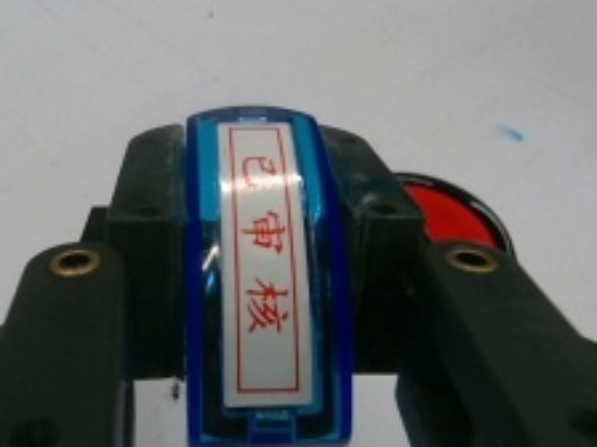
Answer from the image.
Which is the far one, the spot at (238, 214) or the spot at (187, 49)?
spot at (187, 49)
What's the spatial distance between the spot at (238, 214) and the blue stamp near (267, 280)? (Unit: centimetres) Just the number.
1.1
Can you measure the spot at (153, 184) to the spot at (147, 123)? (Unit: centimetres) Just the number.
17.3
I want to know how far the blue stamp near (267, 280) is from the camera. (Unit: centimetres) Just the number.
8.8
please estimate depth for the spot at (147, 123)
(Unit: centimetres) Just the number.
25.1
depth of the spot at (9, 94)
(Unit: centimetres) Just the number.
25.2
